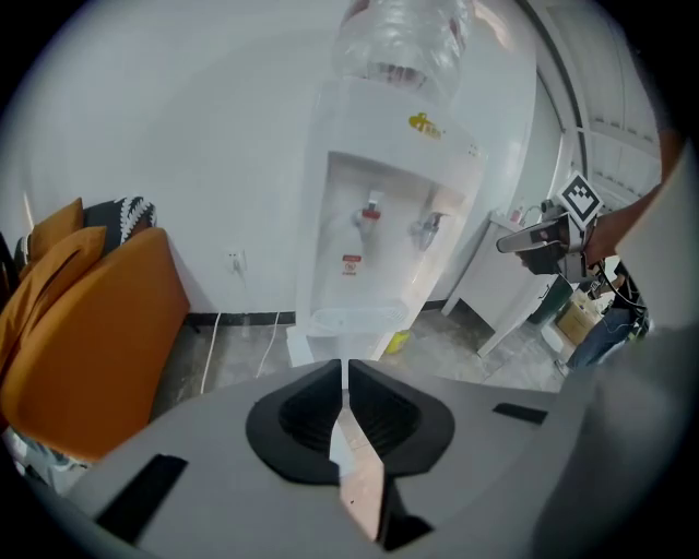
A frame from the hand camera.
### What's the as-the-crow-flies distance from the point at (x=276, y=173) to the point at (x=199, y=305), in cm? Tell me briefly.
Approximately 68.5 cm.

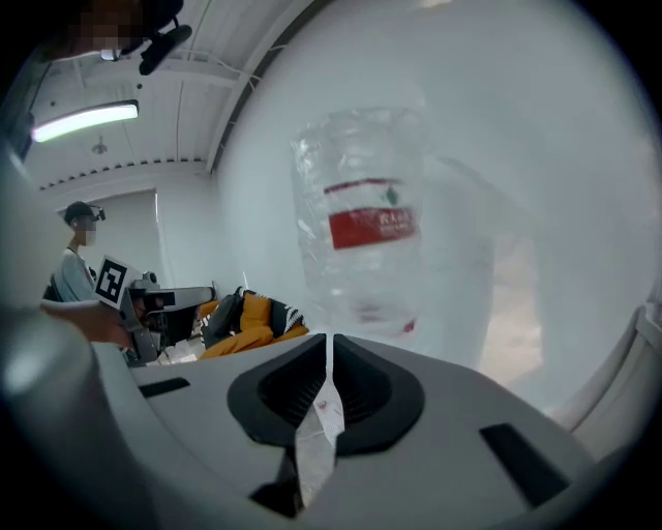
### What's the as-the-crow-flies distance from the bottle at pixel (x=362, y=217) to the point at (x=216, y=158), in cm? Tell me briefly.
Approximately 325.1 cm.

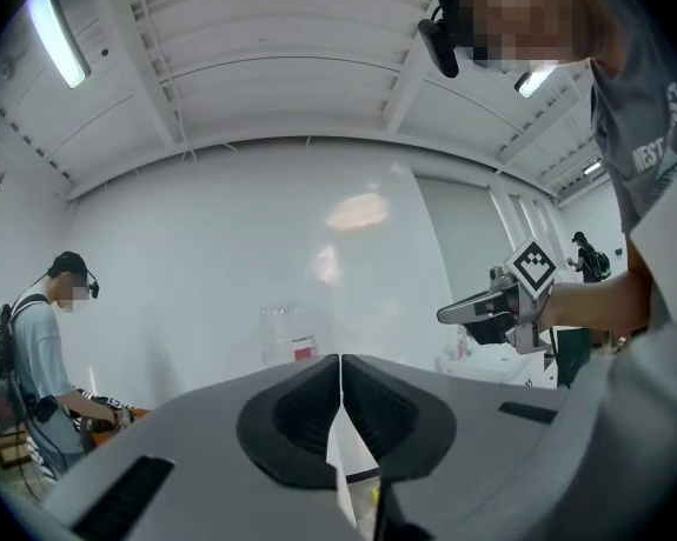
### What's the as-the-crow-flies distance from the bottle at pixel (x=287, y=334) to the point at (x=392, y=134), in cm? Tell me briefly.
Approximately 171.2 cm.

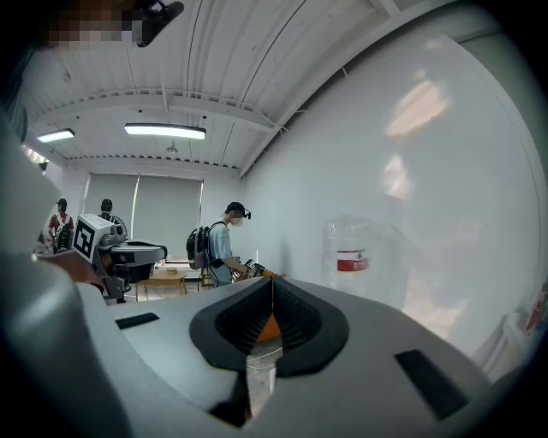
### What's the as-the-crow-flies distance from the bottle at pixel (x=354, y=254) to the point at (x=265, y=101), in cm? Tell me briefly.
Approximately 186.1 cm.

